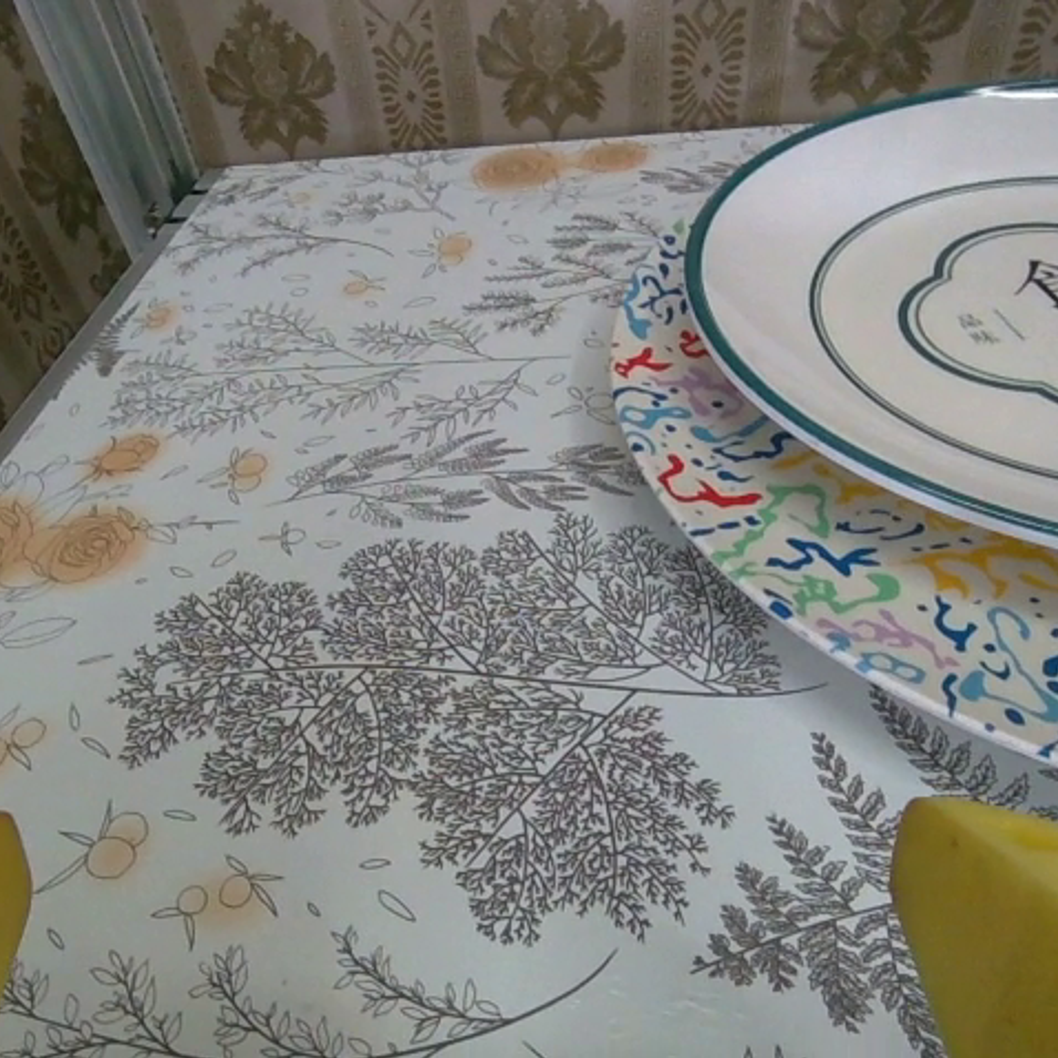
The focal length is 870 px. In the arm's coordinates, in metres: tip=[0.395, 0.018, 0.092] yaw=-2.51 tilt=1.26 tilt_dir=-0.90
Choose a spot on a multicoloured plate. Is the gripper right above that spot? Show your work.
Multicoloured plate: pixel (1008, 636)
Where the gripper would land: (518, 1050)
Offset right in the picture ≈ 0.101 m
Offset up in the picture ≈ 0.061 m
Picture right, in the arm's axes = (cos(yaw), sin(yaw)) = (cos(-2.51), sin(-2.51)) = (-0.807, -0.590)
Picture up, in the arm's axes = (-sin(yaw), cos(yaw)) = (0.590, -0.807)
Move = offset right * picture right + offset up * picture up = 0.101 * (-0.807, -0.590) + 0.061 * (0.590, -0.807) = (-0.046, -0.109) m
New position = tip + move = (0.395, 0.018) + (-0.046, -0.109) = (0.349, -0.091) m
Distance to move = sqrt((-0.046)^2 + (-0.109)^2) = 0.118 m
Lined up (within 0.02 m)? 0.118 >= 0.02, so no
